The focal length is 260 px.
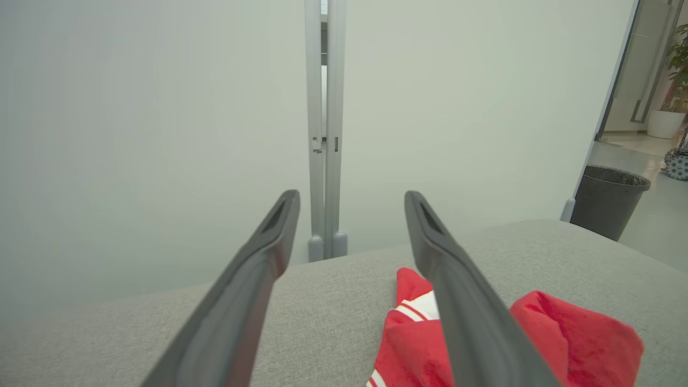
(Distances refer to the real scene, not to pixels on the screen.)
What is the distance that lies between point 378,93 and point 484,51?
31.3 centimetres

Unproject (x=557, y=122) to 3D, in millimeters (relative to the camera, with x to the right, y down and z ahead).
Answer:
(702, -207, 840)

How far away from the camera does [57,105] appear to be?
17.34 inches

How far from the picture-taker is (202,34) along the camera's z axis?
0.477 m

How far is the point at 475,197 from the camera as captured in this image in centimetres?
83.6

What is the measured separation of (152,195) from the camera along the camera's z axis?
0.541m

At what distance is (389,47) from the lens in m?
0.592

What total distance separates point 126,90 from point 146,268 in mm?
388

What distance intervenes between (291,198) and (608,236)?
55.16 inches

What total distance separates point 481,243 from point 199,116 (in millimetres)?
588

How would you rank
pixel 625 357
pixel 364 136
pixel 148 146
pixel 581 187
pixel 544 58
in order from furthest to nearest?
pixel 581 187 > pixel 544 58 > pixel 364 136 > pixel 148 146 > pixel 625 357

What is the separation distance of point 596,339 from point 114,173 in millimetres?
713

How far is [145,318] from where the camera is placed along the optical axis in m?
0.293

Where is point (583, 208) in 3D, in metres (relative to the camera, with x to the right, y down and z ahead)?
(0.956, 0.092, 1.012)

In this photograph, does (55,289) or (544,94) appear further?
(544,94)

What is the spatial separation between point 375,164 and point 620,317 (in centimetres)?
50.7

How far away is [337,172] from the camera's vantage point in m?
0.657

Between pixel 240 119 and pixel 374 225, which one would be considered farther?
pixel 374 225

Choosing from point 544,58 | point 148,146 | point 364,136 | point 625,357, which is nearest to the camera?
point 625,357

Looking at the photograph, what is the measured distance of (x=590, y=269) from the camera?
39.3 centimetres

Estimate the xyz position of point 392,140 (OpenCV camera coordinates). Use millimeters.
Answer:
(127, -115, 674)

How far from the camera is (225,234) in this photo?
2.031 ft
